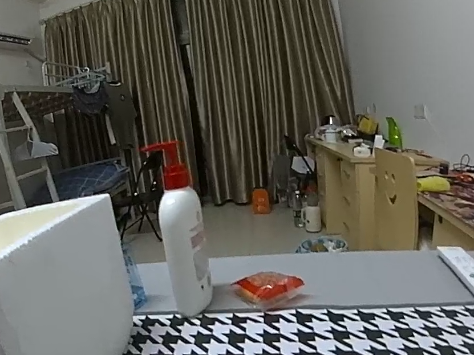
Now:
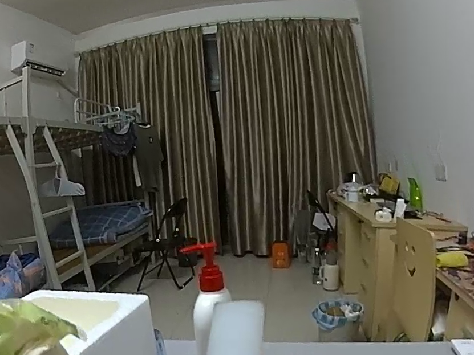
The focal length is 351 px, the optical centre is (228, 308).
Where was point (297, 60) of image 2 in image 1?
[268, 9]
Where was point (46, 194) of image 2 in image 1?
[19, 158]
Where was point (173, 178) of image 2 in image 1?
[148, 133]
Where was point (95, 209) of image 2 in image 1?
[71, 172]
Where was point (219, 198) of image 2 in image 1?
[195, 150]
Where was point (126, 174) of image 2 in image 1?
[101, 134]
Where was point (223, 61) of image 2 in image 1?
[192, 15]
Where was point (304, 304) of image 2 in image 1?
[287, 245]
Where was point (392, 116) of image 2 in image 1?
[368, 59]
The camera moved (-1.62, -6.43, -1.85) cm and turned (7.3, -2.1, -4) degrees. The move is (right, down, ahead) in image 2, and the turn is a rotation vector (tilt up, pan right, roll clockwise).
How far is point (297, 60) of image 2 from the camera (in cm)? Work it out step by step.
Match in image 1: (268, 9)
Lens distortion: too large to triangulate
Depth by eye ≈ 296.7 cm
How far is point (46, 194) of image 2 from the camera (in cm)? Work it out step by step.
Match in image 1: (19, 158)
Lens distortion: too large to triangulate
Depth by eye ≈ 188.8 cm
